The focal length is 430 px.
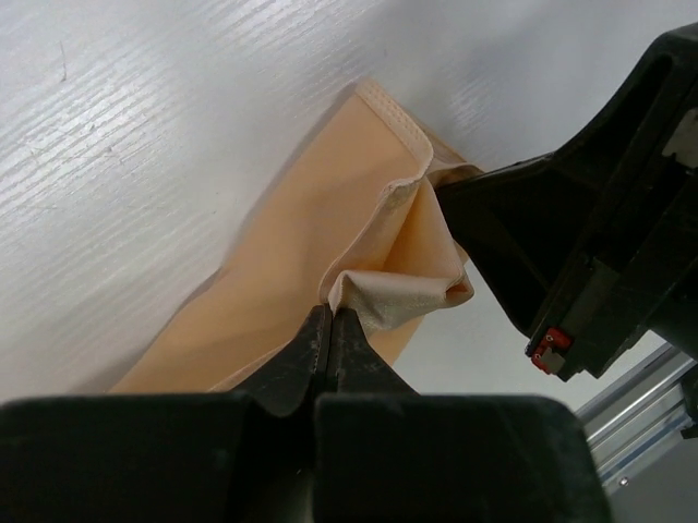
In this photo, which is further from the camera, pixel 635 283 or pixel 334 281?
pixel 334 281

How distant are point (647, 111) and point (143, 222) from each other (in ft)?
0.554

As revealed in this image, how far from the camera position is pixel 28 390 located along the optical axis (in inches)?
7.14

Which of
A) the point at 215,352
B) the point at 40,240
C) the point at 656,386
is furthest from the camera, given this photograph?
the point at 656,386

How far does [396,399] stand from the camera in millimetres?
34

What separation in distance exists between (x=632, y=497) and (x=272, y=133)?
0.432m

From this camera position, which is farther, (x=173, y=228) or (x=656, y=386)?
(x=656, y=386)

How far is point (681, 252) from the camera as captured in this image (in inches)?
3.66

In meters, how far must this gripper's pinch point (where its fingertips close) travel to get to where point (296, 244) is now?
0.042

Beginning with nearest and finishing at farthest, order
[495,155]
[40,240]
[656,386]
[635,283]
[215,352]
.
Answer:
[635,283]
[40,240]
[215,352]
[495,155]
[656,386]

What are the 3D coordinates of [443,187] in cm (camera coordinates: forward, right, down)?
(18.4, 3.9, -3.4)

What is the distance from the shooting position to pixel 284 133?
174mm

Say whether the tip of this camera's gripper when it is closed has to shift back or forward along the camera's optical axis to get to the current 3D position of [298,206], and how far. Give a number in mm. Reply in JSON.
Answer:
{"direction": "forward", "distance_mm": 28}

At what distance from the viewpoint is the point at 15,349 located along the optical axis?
0.569 feet

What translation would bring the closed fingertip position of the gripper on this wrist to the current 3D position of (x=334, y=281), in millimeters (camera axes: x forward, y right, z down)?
(-1, 0, -11)

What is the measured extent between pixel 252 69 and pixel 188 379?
0.133 m

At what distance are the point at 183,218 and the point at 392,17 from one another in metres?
0.117

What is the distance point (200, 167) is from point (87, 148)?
39 mm

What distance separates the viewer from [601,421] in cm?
32.4

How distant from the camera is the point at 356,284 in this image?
14.5cm

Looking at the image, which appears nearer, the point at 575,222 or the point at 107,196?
the point at 575,222

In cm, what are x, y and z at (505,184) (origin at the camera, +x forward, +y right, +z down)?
(15.1, 5.5, -3.0)

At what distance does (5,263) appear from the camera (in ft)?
0.525

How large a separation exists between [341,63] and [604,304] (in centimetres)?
13.0

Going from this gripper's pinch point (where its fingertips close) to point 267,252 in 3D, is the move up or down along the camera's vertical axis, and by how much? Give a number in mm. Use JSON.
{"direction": "up", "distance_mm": 23}

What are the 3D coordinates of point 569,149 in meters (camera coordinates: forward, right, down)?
(0.120, 0.061, -0.033)

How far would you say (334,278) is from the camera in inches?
5.88
